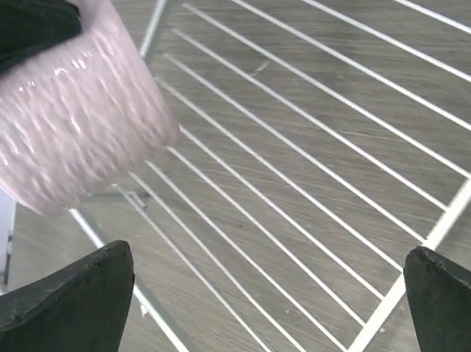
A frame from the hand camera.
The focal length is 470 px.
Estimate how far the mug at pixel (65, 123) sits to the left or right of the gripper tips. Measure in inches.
3.7 in to the left.
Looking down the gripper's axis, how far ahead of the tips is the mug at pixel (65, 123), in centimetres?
8.0 cm.
